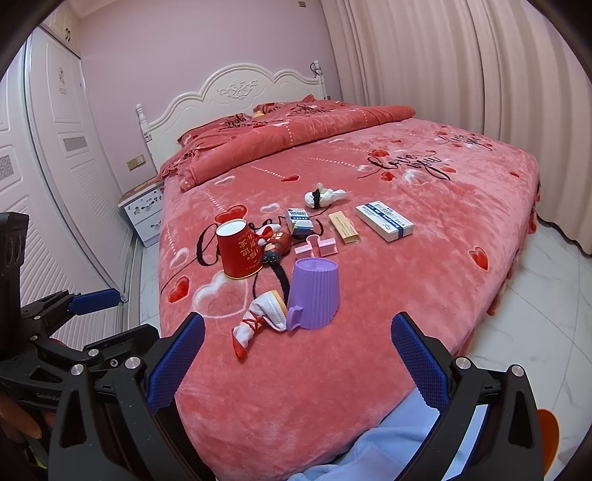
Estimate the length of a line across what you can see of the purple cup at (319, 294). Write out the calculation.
Physical size ≈ 6.1 cm
Endpoints: (289, 293), (339, 296)
Apparent size = √((339 - 289)² + (296 - 293)²) = 50 px
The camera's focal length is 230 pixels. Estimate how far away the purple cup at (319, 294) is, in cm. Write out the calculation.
Depth = focal length · physical size / apparent size = 230 · 6.1 / 50 = 28.1 cm
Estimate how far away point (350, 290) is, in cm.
30.0
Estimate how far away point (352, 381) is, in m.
0.21
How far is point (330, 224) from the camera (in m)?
0.44
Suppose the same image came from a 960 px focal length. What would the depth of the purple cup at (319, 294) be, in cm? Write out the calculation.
Depth = focal length · physical size / apparent size = 960 · 6.1 / 50 = 117.1 cm
